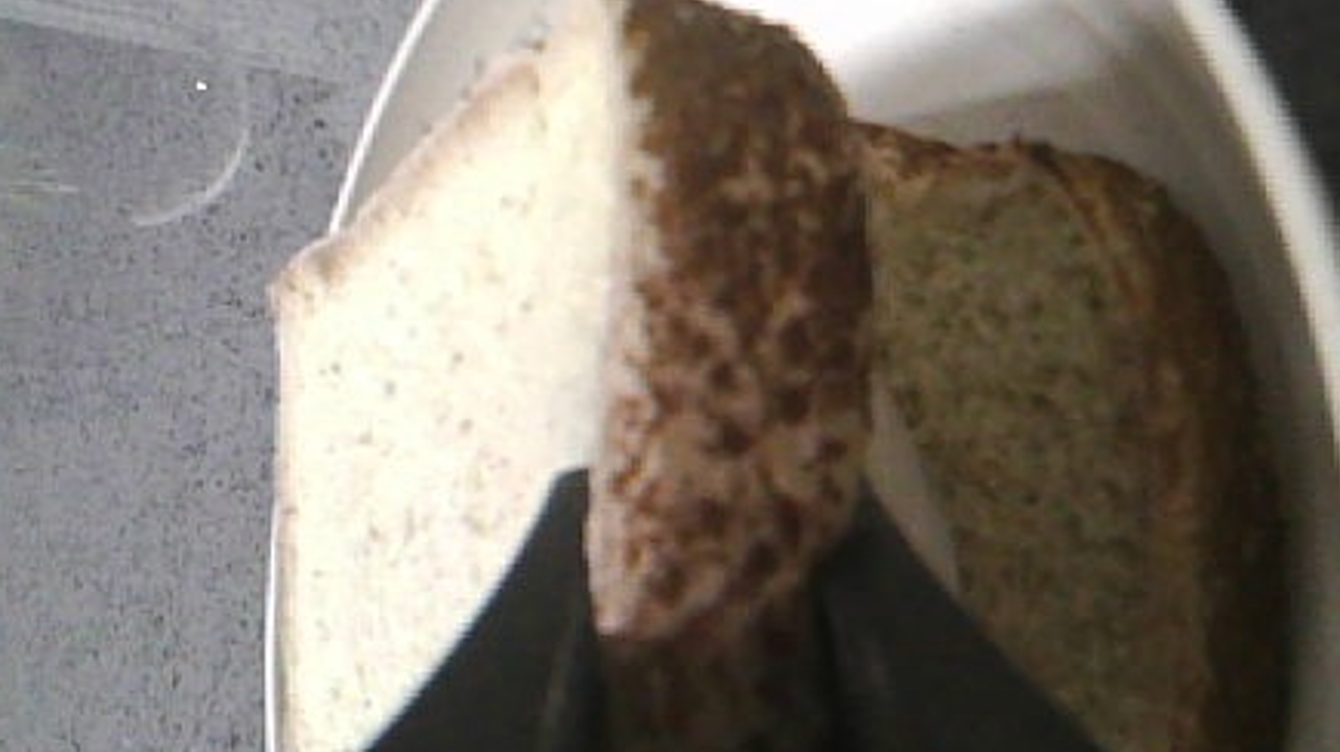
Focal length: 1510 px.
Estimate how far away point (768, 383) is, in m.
0.088
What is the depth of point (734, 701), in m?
0.085
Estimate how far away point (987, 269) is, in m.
0.136
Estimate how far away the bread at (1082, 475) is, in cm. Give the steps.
Real size ~ 2.8 cm
Edges: (942, 507), (1257, 436)
Size in pixels = sqrt((1257 - 942)**2 + (507 - 436)**2) = 323 px
Distance = focal length * real size / size in pixels = 1510 * 2.8 / 323 = 13.1 cm
